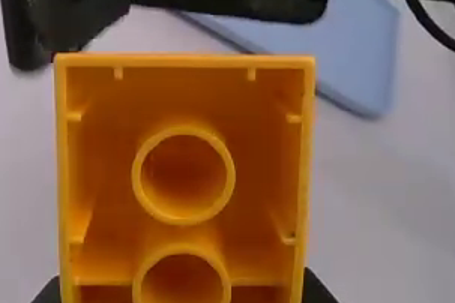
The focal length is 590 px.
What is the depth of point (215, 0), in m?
0.156
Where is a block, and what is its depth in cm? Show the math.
Position in the image: (183, 239)
Opposite edges: (59, 249), (305, 249)
Apparent size = 305 - 59 = 246 px
Actual size: about 3.1 cm
Distance from the camera = focal length * actual size / apparent size = 590 * 3.1 / 246 = 7.4 cm
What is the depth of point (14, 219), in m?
0.310
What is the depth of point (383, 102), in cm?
54.3
